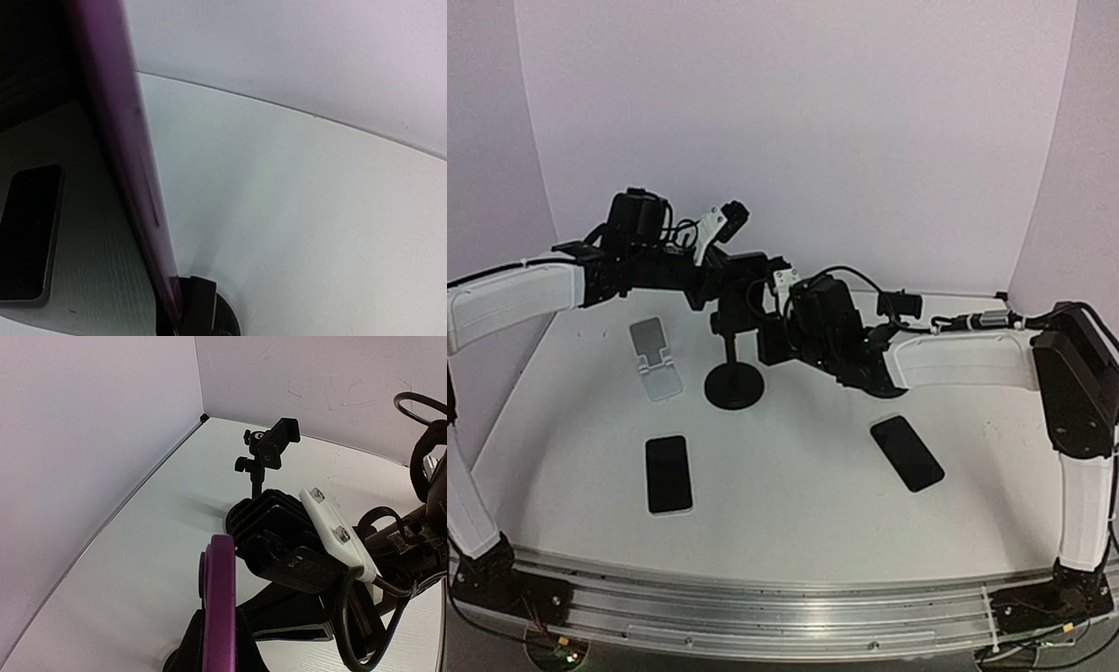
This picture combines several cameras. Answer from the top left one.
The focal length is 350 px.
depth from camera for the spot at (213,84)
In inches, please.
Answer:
20.8
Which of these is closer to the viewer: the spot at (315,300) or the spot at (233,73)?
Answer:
spot at (315,300)
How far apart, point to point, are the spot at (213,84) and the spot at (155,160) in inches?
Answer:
7.2
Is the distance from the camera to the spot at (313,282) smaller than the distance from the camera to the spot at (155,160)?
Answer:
yes
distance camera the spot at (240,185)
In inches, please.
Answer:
14.6
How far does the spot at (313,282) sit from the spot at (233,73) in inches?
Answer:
12.7
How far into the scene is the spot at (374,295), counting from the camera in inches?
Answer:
10.8
